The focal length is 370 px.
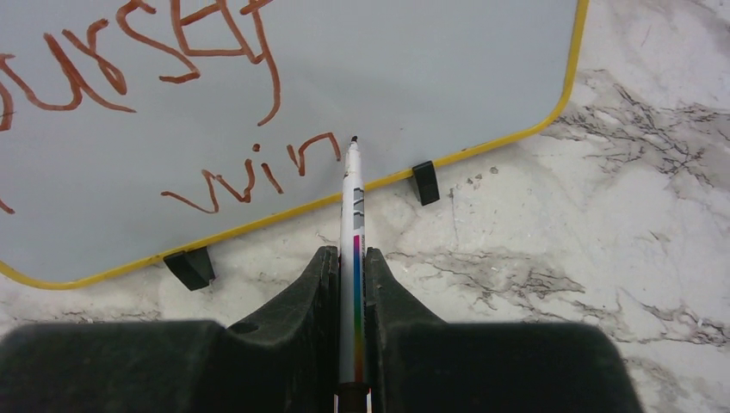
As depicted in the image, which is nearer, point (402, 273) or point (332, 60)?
point (332, 60)

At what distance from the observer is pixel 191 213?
21.4 centimetres

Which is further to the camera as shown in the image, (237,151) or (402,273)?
(402,273)

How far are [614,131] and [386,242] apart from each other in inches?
7.31

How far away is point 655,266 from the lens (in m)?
0.253

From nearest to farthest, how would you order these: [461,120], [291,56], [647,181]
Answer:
[291,56], [461,120], [647,181]

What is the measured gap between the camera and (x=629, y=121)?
27.1 centimetres

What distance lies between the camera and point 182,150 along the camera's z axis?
185 mm

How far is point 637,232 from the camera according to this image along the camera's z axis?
257 millimetres

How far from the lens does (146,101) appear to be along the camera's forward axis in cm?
16.5

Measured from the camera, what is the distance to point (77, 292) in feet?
0.823

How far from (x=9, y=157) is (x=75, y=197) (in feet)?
0.100

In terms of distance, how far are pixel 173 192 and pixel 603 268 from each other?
27.6 centimetres

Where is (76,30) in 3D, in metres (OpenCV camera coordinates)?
(-0.113, -0.069, 0.142)

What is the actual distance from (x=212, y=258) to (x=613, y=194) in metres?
0.284

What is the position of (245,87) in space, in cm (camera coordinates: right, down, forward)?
(-5.6, -5.6, 17.1)

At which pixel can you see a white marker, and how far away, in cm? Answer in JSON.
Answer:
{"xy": [353, 224], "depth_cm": 15.3}

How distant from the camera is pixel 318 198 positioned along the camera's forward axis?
23.0 cm
